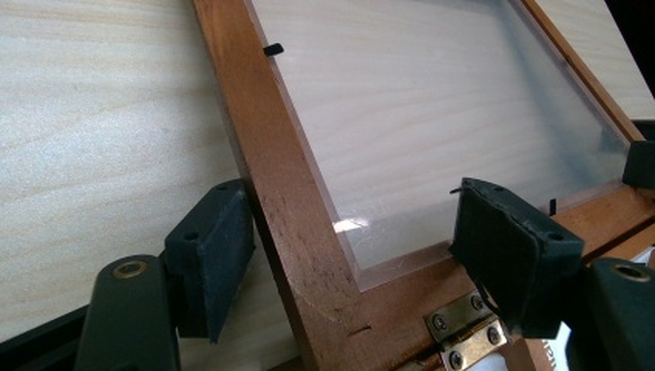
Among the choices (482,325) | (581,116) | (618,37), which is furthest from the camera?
(618,37)

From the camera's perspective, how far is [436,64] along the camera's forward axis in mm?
204

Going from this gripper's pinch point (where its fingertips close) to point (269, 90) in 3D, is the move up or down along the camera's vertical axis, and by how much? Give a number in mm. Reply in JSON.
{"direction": "up", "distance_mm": 32}

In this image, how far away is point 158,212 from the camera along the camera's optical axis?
107 mm

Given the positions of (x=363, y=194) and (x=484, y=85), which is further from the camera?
(x=484, y=85)

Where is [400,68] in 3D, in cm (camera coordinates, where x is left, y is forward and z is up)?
(-4.1, 18.6, 6.5)

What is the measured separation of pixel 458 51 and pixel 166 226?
0.672 ft

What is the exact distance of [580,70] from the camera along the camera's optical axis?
22.3 centimetres

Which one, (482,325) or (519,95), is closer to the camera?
(482,325)

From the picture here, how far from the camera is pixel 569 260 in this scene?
2.51 inches

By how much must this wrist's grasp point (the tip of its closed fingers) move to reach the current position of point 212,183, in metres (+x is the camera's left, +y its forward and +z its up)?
(0.050, 0.005, 0.008)

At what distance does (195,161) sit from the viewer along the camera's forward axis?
118 mm

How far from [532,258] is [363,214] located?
8.3 cm

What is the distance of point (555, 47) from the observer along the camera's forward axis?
23.3 centimetres

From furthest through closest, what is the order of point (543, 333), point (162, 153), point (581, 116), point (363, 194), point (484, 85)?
point (581, 116), point (484, 85), point (363, 194), point (162, 153), point (543, 333)

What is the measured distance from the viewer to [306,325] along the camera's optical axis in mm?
65

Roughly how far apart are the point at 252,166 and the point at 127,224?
2.15 inches

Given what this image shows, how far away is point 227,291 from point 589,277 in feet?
0.24

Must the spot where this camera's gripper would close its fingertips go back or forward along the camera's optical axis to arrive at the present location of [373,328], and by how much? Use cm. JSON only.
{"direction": "back", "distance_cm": 3.5}

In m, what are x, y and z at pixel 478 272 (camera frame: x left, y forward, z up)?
(-0.037, 0.082, -0.021)

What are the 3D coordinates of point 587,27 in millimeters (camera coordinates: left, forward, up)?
(-279, 357, 170)

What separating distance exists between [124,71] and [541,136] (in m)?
0.25

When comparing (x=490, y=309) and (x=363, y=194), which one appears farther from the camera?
(x=363, y=194)

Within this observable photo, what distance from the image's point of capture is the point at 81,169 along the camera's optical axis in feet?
0.33

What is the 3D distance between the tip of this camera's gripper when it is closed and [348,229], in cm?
2.7

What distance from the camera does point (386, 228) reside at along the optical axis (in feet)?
0.49

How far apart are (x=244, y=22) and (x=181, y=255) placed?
0.07 meters
